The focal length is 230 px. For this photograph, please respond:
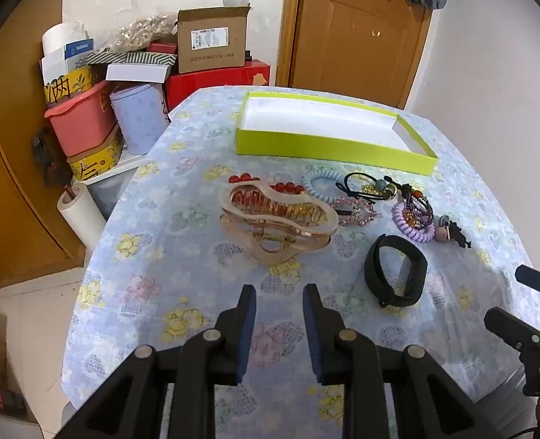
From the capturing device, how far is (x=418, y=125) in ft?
1.39

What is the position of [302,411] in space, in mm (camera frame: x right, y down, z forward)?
(18, 114, 101)

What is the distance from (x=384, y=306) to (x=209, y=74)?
85.6 cm

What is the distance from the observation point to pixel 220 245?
0.18 metres

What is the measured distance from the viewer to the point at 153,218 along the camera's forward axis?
0.638ft

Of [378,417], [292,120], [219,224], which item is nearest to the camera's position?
[378,417]

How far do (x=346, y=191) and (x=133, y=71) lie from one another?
0.73 meters

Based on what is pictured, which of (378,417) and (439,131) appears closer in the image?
(378,417)

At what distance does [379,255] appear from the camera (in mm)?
181

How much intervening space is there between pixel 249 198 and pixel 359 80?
122.8 cm

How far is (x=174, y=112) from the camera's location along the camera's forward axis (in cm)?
46.0

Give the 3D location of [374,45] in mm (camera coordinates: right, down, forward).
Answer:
(531, -926, 852)

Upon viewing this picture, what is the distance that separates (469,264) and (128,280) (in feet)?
1.09

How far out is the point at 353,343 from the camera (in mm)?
67

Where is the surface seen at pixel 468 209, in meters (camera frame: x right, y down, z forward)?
(0.289, -0.020, 0.241)

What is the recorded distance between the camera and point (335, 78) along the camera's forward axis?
3.209 feet

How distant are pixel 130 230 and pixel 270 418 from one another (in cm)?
18.8

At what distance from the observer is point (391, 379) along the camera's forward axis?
0.191ft

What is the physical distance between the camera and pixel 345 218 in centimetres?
20.3

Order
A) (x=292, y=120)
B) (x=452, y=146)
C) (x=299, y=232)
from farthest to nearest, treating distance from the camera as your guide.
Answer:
(x=452, y=146), (x=292, y=120), (x=299, y=232)

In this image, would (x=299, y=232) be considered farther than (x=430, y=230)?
No

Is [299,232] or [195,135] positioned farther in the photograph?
[195,135]

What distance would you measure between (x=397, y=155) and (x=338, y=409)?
282mm
